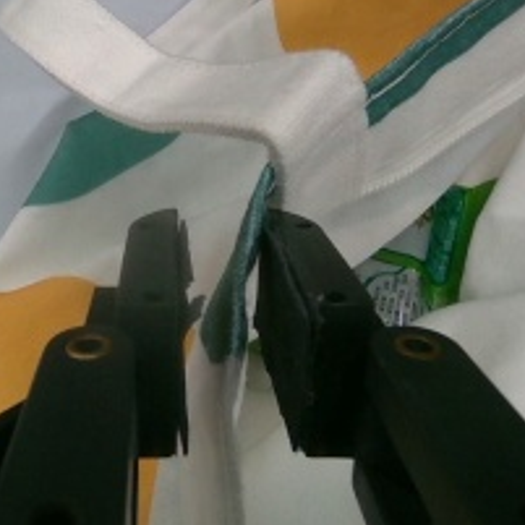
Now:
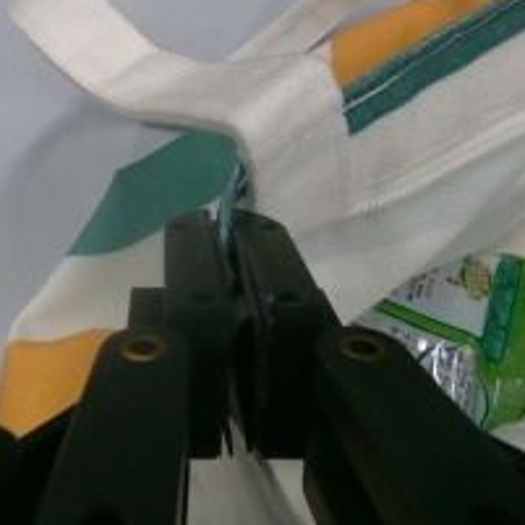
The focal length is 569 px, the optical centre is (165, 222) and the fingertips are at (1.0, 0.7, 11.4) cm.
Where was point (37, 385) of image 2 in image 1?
out of view
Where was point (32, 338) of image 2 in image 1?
out of view
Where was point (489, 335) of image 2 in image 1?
[433, 259]
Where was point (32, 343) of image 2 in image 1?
out of view
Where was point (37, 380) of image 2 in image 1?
out of view
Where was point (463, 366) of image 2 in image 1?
[408, 288]
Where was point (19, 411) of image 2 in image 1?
out of view
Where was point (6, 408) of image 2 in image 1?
out of view
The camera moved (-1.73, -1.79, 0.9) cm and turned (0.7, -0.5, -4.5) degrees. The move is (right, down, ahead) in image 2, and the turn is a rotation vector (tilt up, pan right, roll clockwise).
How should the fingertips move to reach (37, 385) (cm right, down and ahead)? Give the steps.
In image 1: out of view, so can't triangulate
Depth by eye ≈ 18.1 cm
Right of the camera = (x - centre x) · depth / focal length = (37 - 165) · 18.1 / 569 = -4.1 cm
Down from the camera = (y - centre y) · depth / focal length = (385 - 222) · 18.1 / 569 = 5.2 cm
Offset = (right, down, depth) - fingertips = (-4.1, 5.2, 18.1) - (1.0, 0.7, 11.4) = (-5.1, 4.5, 6.7) cm
Between the fingers? no
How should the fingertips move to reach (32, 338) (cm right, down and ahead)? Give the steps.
In image 1: out of view, so can't triangulate
Depth by eye ≈ 19.7 cm
Right of the camera = (x - centre x) · depth / focal length = (32 - 165) · 19.7 / 569 = -4.6 cm
Down from the camera = (y - centre y) · depth / focal length = (338 - 222) · 19.7 / 569 = 4.0 cm
Offset = (right, down, depth) - fingertips = (-4.6, 4.0, 19.7) - (1.0, 0.7, 11.4) = (-5.6, 3.3, 8.3) cm
Between the fingers? no
